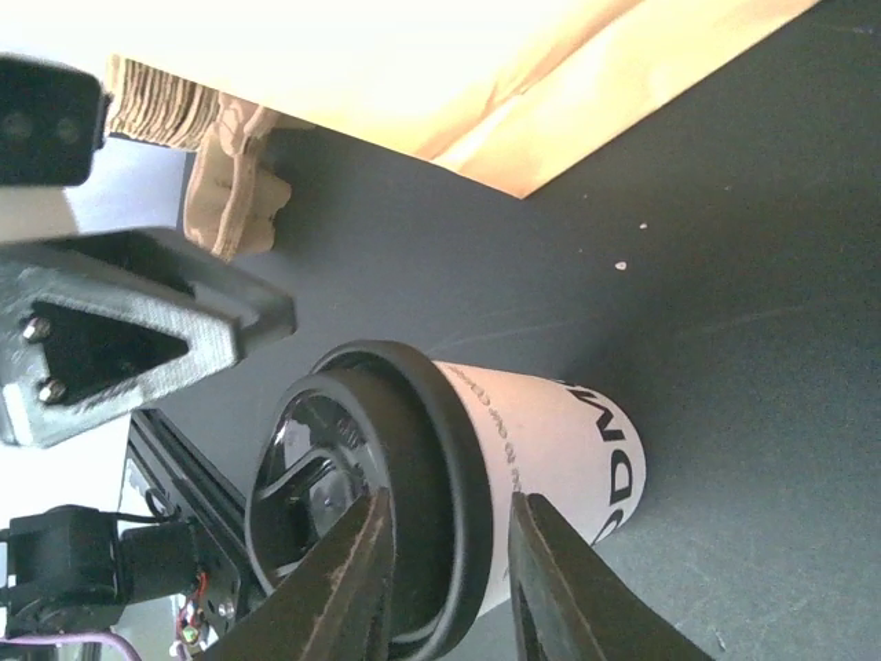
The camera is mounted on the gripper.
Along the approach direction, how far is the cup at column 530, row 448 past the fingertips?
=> The cup at column 530, row 448: 45 millimeters.
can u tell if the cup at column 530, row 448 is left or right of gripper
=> Right.
